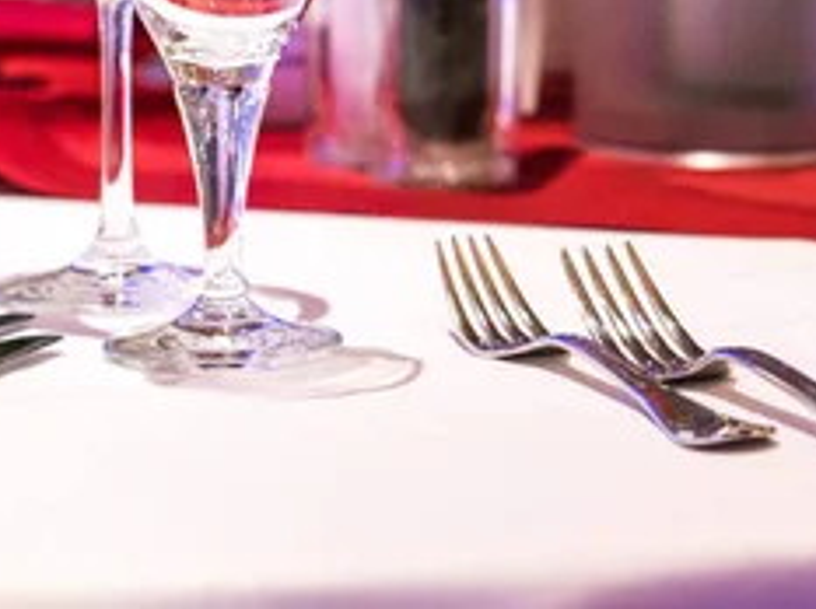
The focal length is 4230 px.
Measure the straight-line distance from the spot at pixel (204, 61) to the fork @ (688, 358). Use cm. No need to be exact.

15cm

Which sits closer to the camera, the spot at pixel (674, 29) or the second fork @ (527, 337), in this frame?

the second fork @ (527, 337)

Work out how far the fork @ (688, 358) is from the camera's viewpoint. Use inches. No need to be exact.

42in

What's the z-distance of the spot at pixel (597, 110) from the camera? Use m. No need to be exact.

1.39m

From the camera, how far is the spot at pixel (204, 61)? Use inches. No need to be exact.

43in

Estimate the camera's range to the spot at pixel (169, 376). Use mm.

1054mm

